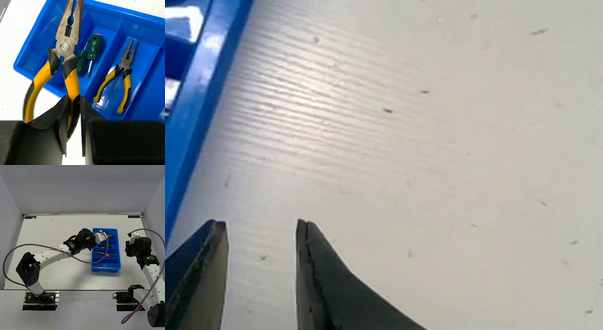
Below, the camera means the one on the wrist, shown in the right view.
In this image, the depth of the desk at pixel (478, 102) is roughly 31.3 centimetres.
The vector from the desk at pixel (478, 102) to the spot at pixel (353, 207) has a length of 8.4 centimetres.
The camera is separated from the spot at pixel (222, 181) by 28.1 centimetres.
Judging by eye, the spot at pixel (353, 207) is 29.5 centimetres from the camera.
The distance from the camera to the spot at pixel (261, 116) is 28.7 centimetres.
The picture puts the spot at pixel (493, 6) at a depth of 31.7 centimetres.
The camera sees the spot at pixel (356, 132) at a depth of 29.7 centimetres.
The spot at pixel (503, 300) sits 31.1 centimetres from the camera.
